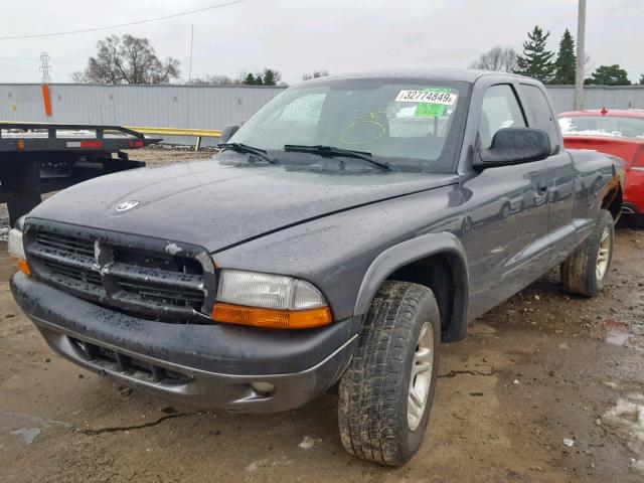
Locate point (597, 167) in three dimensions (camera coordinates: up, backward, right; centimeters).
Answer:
(61, -469, 227)

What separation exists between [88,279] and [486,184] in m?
2.06

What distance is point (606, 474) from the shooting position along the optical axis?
253 centimetres

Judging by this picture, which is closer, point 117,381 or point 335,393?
point 117,381

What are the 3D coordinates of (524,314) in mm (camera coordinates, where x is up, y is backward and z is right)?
(-605, -4711, 1681)

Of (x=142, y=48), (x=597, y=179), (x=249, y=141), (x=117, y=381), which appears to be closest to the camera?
(x=117, y=381)

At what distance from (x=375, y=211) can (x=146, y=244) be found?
37.2 inches

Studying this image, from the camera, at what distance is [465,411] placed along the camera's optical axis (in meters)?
3.08

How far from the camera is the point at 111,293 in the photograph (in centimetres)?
227

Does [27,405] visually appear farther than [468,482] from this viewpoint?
Yes

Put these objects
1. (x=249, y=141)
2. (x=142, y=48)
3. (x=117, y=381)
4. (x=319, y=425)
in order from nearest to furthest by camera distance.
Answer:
(x=117, y=381)
(x=319, y=425)
(x=249, y=141)
(x=142, y=48)

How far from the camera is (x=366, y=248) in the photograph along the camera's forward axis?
2.17 m

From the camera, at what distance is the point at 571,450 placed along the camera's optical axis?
8.89 ft

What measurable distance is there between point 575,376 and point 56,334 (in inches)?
117

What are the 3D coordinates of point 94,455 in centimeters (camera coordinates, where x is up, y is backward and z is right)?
(-99, -263, -106)

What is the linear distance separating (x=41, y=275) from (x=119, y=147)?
4406 millimetres

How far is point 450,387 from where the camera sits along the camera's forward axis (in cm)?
335

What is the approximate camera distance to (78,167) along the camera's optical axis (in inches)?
280

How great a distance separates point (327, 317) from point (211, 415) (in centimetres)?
131

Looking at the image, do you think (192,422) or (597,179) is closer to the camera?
(192,422)

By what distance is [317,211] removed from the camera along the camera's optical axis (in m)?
2.27

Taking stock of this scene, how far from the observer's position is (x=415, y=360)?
102 inches

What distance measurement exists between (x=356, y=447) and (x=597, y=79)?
62902 mm
